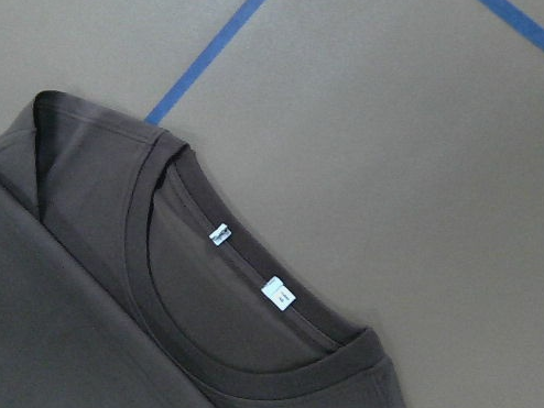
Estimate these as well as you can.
### Is it point (377, 289) or point (104, 186) that's closer to the camera?
A) point (377, 289) B) point (104, 186)
A

### Along the viewing direction, how far away is point (258, 132)?
A) 20cm B) 57cm C) 33cm
C

### What's the camera depth reading for point (152, 79)?
A) 24cm B) 16cm C) 11cm D) 36cm
D

### Estimate the camera's range to point (319, 78).
A) 16cm B) 33cm C) 47cm D) 23cm
B

### How much distance separates the camera from point (9, 286)?
A) 37cm B) 17cm
A

### how far is it point (517, 47) to point (9, 286)
A) 61cm B) 99cm C) 38cm D) 23cm
C

